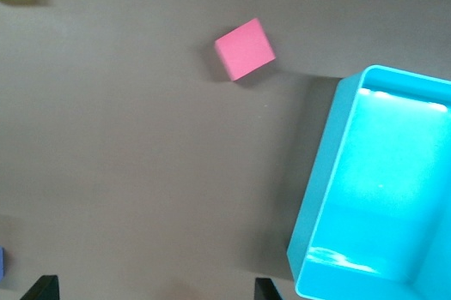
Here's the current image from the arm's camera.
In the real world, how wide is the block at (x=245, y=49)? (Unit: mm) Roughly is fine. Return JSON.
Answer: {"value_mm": 63}
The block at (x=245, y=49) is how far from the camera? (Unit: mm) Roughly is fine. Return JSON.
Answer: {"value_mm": 435}
